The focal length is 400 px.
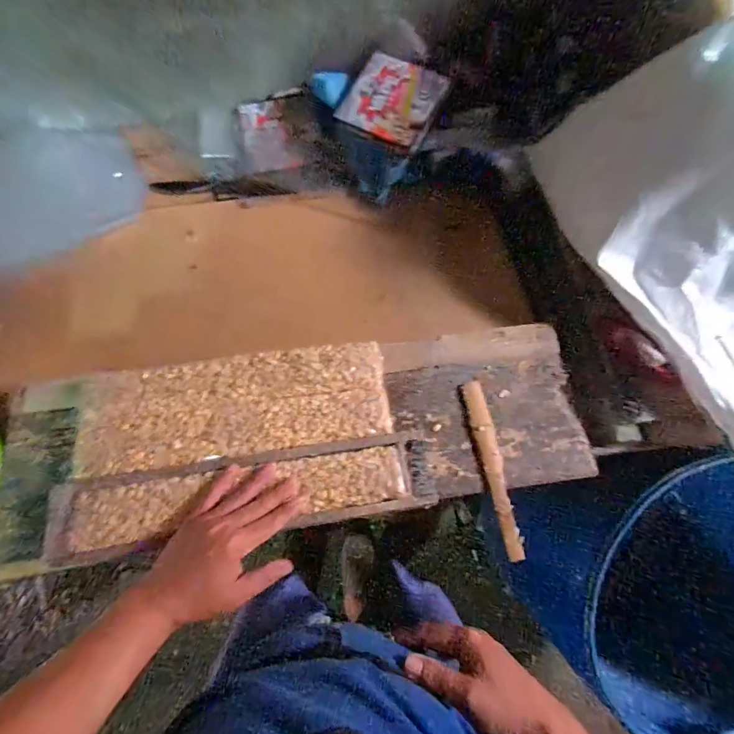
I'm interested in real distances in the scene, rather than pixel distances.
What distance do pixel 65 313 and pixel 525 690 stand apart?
0.720 meters

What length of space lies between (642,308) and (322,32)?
662 millimetres

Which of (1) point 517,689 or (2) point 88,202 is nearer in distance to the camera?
(1) point 517,689

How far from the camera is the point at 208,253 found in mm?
658

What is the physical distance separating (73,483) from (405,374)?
0.412 meters

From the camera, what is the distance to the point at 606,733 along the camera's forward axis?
4.059ft

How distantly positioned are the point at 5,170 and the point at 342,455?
82.3cm

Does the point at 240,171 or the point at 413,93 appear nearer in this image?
the point at 413,93

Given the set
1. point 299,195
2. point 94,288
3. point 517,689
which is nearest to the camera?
point 517,689

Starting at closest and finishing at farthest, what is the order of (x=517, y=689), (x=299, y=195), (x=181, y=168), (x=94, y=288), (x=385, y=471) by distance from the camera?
(x=517, y=689)
(x=385, y=471)
(x=94, y=288)
(x=299, y=195)
(x=181, y=168)

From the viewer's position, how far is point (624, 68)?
0.514 metres

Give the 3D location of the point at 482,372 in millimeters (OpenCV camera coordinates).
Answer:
(160, 8, 559)

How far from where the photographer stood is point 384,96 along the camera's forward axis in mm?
643

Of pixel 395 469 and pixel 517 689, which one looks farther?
pixel 395 469

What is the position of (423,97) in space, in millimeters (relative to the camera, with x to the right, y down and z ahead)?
(89, -426, 635)

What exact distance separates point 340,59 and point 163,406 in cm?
65.0

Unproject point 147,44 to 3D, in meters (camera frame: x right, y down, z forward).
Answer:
(-0.361, -0.531, 0.662)

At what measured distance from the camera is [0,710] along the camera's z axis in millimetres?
303

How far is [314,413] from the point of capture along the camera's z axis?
0.491m

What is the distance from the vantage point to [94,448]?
0.464m

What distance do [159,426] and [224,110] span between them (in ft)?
1.942

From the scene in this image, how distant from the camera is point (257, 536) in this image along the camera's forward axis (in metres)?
0.420

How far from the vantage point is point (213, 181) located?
0.692 metres
